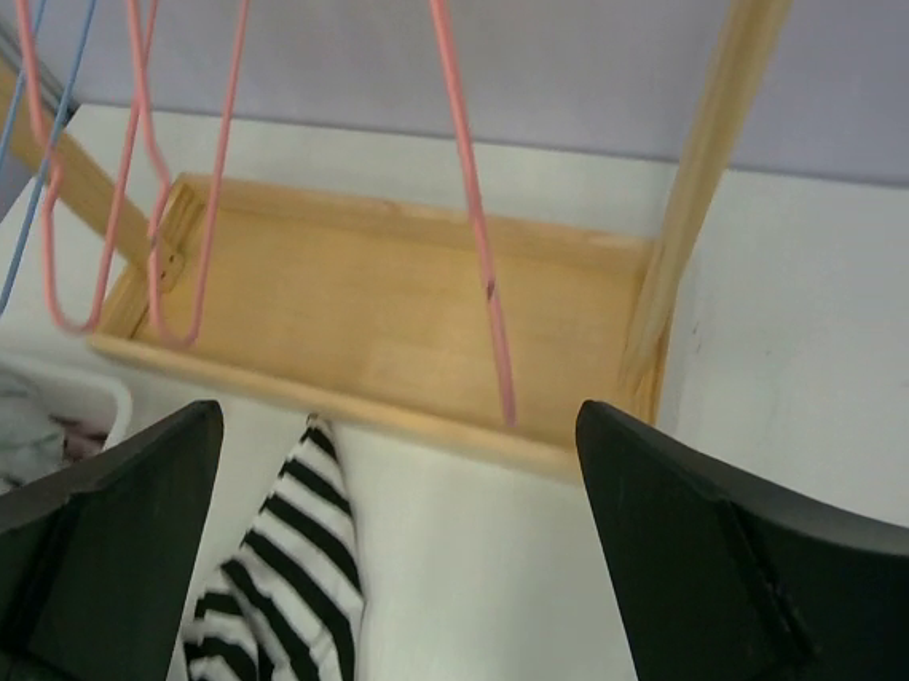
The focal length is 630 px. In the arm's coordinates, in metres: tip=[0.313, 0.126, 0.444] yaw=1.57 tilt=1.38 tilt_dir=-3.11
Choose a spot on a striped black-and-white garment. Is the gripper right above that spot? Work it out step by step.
Striped black-and-white garment: at (273, 632)
Where the gripper would land: (496, 601)
Error right in the picture ≈ -0.185 m
Error up in the picture ≈ -0.023 m
Picture right, in the arm's axes = (cos(yaw), sin(yaw)) = (cos(1.57), sin(1.57)) = (0.001, 1.000)
Picture up, in the arm's axes = (-sin(yaw), cos(yaw)) = (-1.000, 0.001)
Move = error right × picture right + error up × picture up = -0.185 × (0.001, 1.000) + (-0.023) × (-1.000, 0.001) = (0.023, -0.185) m
New position = tip + move = (0.313, 0.126) + (0.023, -0.185) = (0.336, -0.059) m
Distance to move = √(0.023² + (-0.185)²) = 0.186 m
Lined up (within 0.02 m)? 0.186 ≥ 0.02, so no
